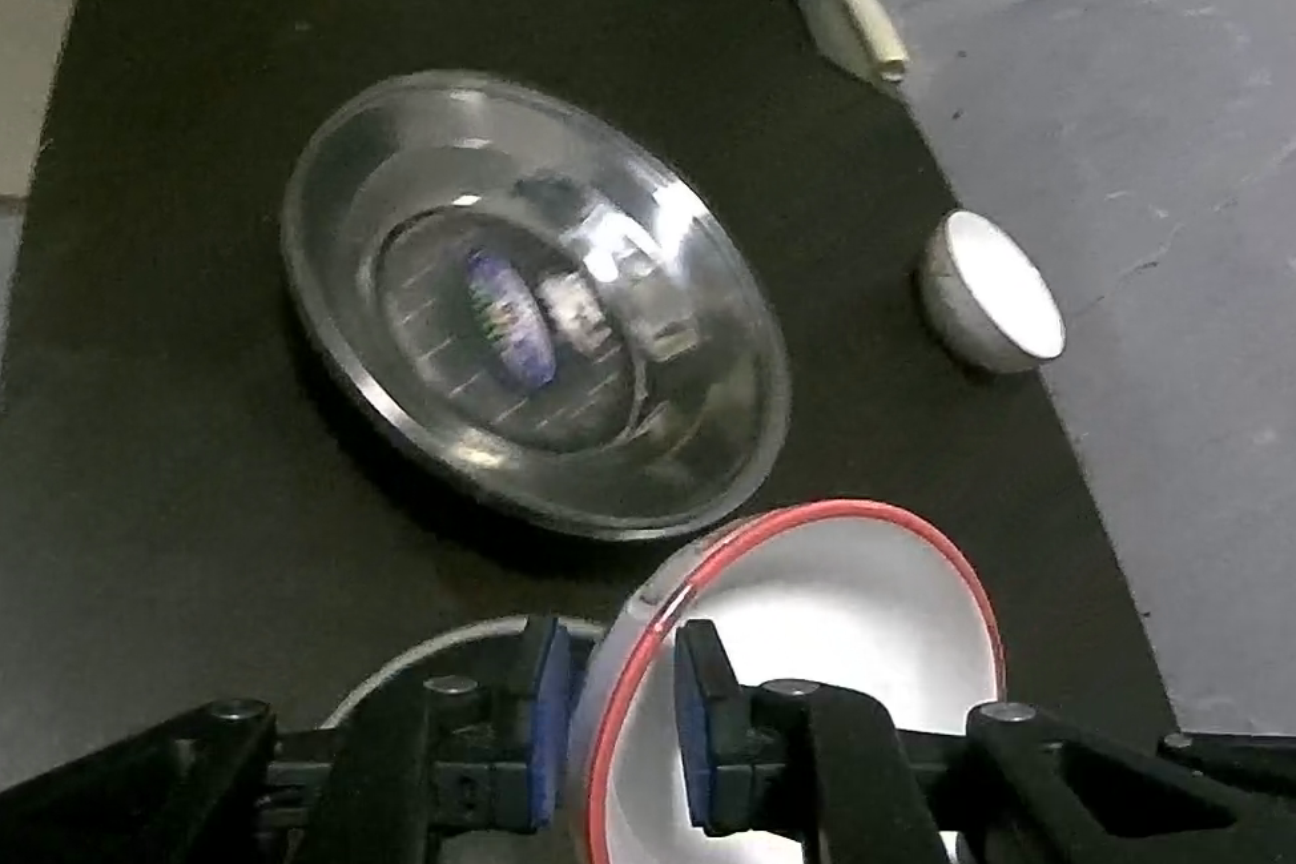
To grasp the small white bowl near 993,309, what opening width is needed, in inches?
3.2 in
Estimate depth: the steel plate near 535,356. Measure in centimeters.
29.6 cm
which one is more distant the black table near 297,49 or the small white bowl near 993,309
the small white bowl
